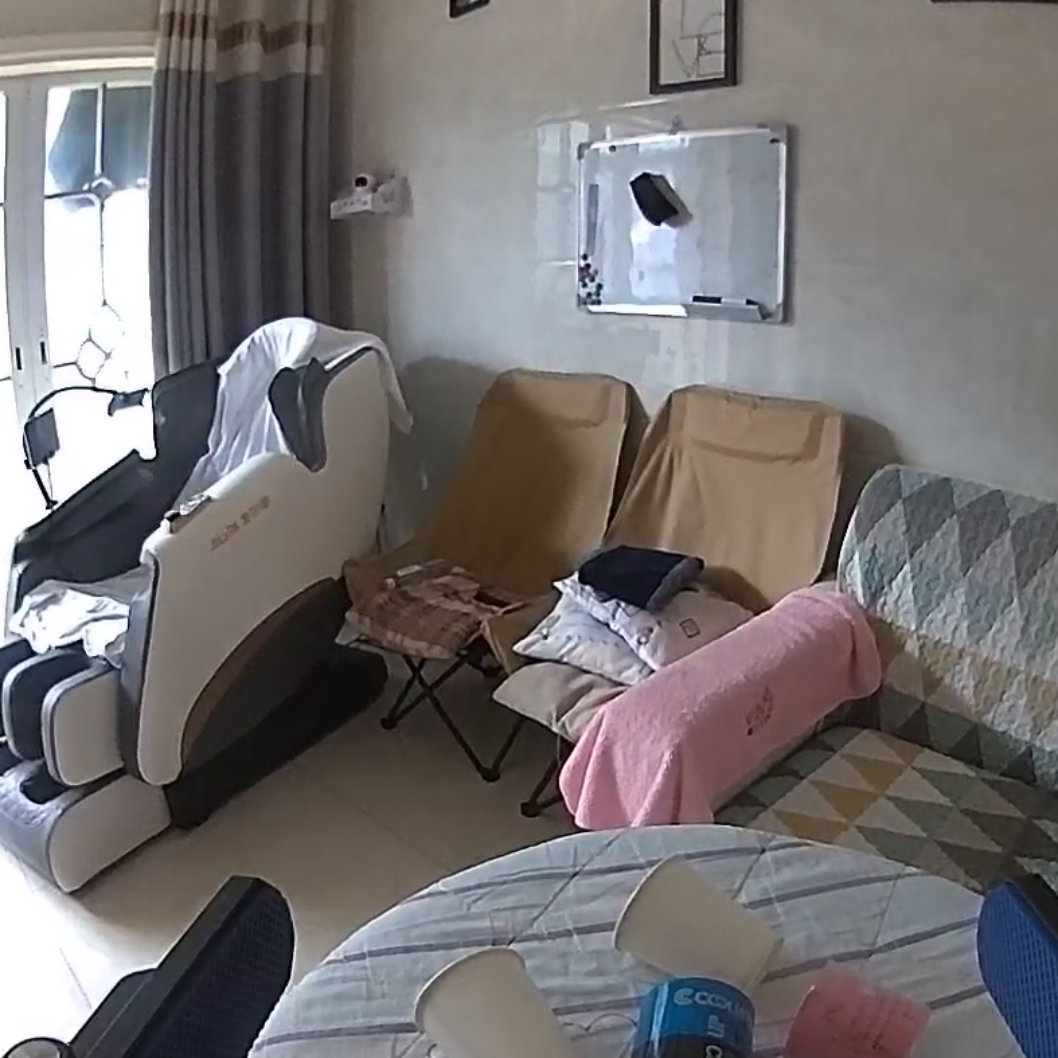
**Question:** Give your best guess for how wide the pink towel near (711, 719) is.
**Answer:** 213 millimeters

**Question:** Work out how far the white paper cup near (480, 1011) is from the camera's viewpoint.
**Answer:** 406 millimeters

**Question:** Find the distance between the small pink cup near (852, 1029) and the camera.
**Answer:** 401 millimeters

